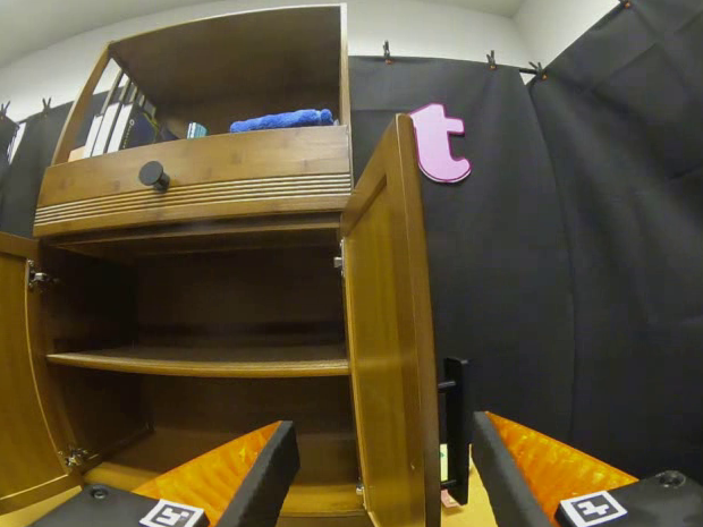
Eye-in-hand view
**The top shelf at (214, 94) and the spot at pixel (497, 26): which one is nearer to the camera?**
top shelf at (214, 94)

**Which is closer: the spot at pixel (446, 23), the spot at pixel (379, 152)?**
spot at pixel (379, 152)

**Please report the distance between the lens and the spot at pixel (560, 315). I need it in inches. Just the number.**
37.8

